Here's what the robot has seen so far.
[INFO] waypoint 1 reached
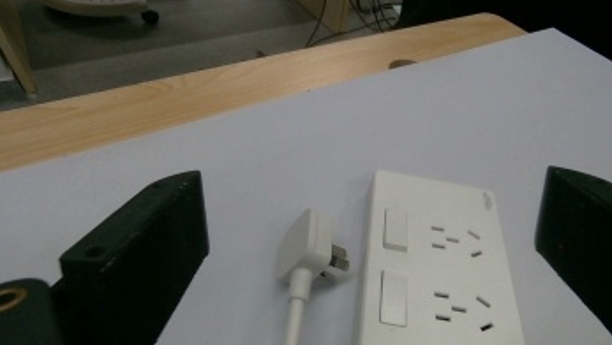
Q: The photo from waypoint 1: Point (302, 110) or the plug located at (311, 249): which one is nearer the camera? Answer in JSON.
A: {"estimate": "plug located at (311, 249)"}
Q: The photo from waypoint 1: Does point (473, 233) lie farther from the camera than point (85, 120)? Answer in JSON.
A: {"estimate": false}
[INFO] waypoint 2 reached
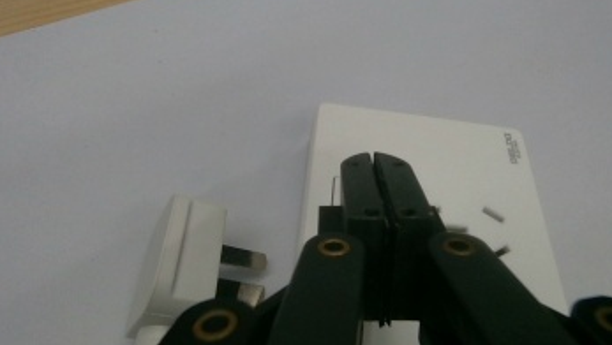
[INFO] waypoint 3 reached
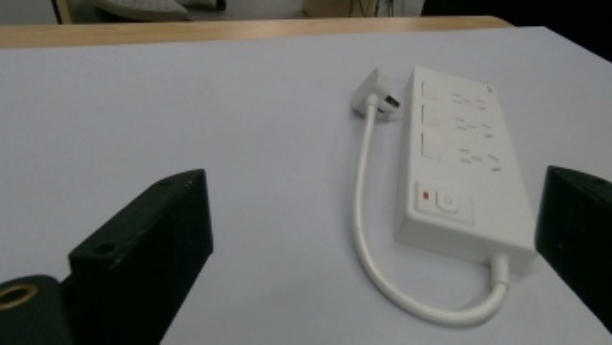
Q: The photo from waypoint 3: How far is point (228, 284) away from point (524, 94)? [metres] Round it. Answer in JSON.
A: {"estimate_m": 0.40}
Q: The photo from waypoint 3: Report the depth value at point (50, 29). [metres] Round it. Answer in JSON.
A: {"estimate_m": 0.41}
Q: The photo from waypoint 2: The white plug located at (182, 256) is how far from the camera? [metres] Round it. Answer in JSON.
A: {"estimate_m": 0.10}
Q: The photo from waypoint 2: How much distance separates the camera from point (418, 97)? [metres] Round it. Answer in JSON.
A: {"estimate_m": 0.19}
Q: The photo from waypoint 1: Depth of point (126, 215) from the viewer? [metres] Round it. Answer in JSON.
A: {"estimate_m": 0.08}
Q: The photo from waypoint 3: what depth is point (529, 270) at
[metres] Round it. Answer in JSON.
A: {"estimate_m": 0.24}
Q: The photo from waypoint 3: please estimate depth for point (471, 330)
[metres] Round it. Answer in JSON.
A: {"estimate_m": 0.20}
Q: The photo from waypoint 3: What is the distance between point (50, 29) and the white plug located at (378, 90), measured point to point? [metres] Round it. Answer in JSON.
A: {"estimate_m": 0.35}
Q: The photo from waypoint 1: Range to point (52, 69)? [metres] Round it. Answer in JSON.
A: {"estimate_m": 1.37}
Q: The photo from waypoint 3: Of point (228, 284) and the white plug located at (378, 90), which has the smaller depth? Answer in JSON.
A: {"estimate": "point (228, 284)"}
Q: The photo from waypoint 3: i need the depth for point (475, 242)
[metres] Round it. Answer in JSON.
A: {"estimate_m": 0.23}
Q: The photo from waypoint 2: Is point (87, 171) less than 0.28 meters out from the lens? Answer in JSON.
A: {"estimate": true}
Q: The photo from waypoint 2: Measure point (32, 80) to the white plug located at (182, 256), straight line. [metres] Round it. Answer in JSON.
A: {"estimate_m": 0.13}
